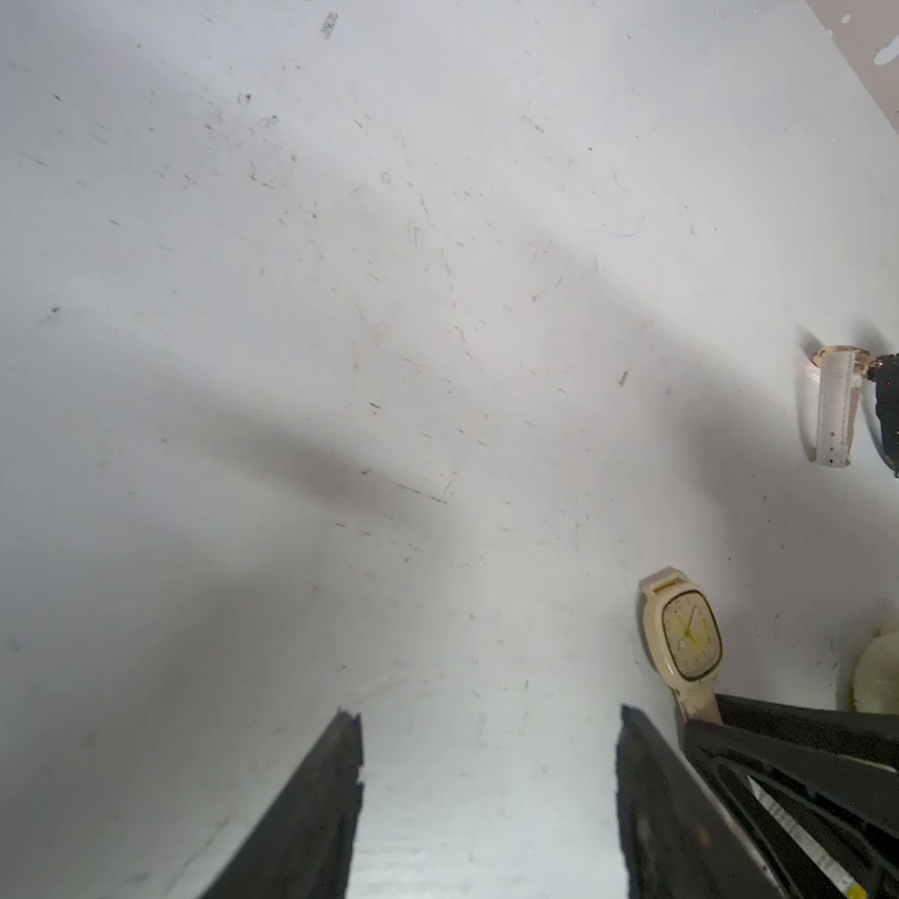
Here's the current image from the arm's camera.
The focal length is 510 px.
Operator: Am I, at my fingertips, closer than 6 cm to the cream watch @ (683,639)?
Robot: no
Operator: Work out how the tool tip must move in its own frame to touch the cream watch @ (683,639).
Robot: right by 7.4 cm / down by 6.0 cm / forward by 7.8 cm
